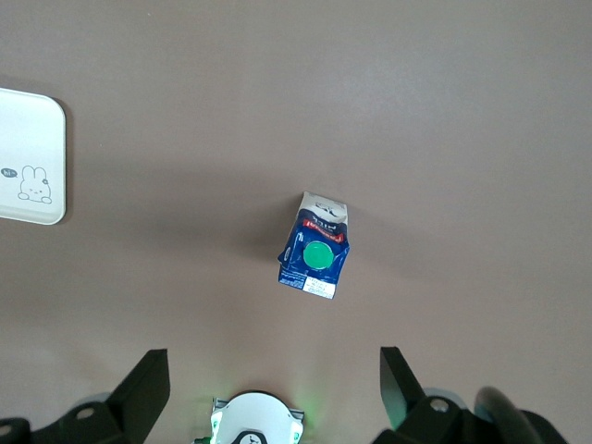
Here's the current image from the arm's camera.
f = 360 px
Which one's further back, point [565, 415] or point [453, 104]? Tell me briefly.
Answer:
Point [565, 415].
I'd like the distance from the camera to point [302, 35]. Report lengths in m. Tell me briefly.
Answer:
It's about 0.542 m away.
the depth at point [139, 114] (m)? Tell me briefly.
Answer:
Roughly 0.585 m from the viewpoint.
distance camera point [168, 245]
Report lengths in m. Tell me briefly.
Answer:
Around 0.643 m.
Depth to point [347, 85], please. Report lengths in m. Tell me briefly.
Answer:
It's 0.558 m away.
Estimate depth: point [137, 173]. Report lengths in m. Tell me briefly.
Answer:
I'd say 0.611 m.
